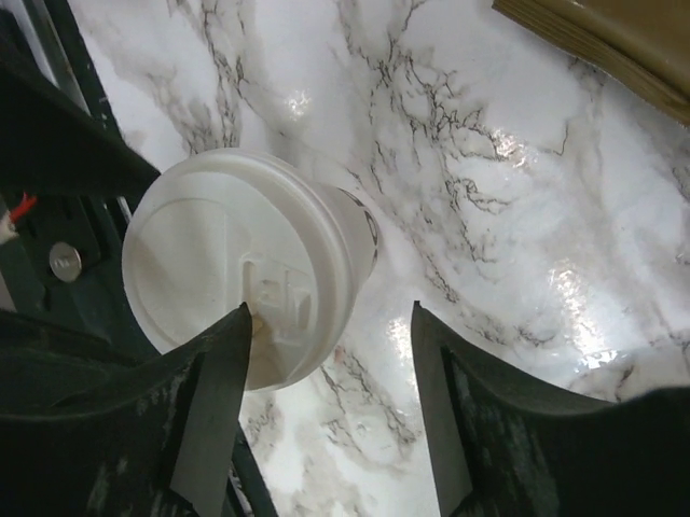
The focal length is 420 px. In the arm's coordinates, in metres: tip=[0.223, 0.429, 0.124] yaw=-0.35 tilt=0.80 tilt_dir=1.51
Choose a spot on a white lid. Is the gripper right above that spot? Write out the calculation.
White lid: at (229, 231)
Spot straight below the gripper: (330, 316)
Gap right in the picture ≈ -0.030 m
Gap up in the picture ≈ 0.030 m
Picture right, in the arm's axes = (cos(yaw), sin(yaw)) = (cos(-0.35), sin(-0.35)) = (0.939, -0.343)
Picture up, in the arm's axes = (-sin(yaw), cos(yaw)) = (0.343, 0.939)
Move = gap right × picture right + gap up × picture up = -0.030 × (0.939, -0.343) + 0.030 × (0.343, 0.939) = (-0.018, 0.038) m
Target = tip + move = (0.223, 0.429) + (-0.018, 0.038) = (0.205, 0.467) m
Length of the move = √((-0.018)² + 0.038²) = 0.042 m
Lined up (within 0.02 m)? 0.042 ≥ 0.02, so no
